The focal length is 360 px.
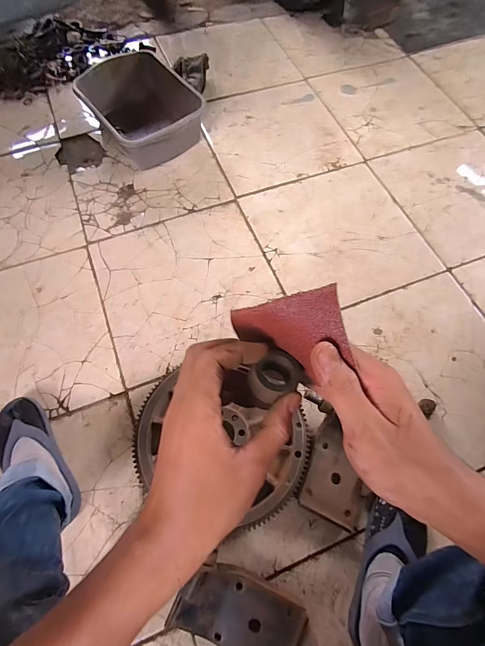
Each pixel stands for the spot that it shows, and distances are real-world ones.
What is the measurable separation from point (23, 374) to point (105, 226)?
41.5 cm

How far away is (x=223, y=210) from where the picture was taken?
94.5cm

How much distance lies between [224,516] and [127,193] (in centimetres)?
95.1

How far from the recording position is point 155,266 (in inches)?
34.23

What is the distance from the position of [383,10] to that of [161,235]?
1.212 metres

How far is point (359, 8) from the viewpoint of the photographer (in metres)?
1.267

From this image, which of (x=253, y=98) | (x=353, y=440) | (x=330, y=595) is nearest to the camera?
(x=353, y=440)

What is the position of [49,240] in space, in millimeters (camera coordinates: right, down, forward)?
(-495, -213, 915)

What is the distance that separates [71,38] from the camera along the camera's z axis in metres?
1.214

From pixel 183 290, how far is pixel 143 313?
0.103 meters

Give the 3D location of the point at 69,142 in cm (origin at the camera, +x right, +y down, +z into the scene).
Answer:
(-50.9, -53.1, 105.1)

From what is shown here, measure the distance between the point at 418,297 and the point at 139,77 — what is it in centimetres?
99.9

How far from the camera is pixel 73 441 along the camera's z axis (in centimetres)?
70.3

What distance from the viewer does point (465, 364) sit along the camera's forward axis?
0.778 m

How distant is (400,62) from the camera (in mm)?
1235

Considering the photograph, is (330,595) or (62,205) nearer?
(330,595)

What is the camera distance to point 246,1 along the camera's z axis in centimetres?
136.4

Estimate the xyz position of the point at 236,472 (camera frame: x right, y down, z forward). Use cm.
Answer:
(-0.3, 8.7, 20.8)

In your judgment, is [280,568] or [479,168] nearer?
[280,568]

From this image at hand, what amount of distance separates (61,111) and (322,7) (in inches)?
41.26

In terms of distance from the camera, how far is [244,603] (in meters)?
0.570

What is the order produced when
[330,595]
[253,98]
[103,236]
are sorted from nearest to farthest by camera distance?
1. [330,595]
2. [103,236]
3. [253,98]
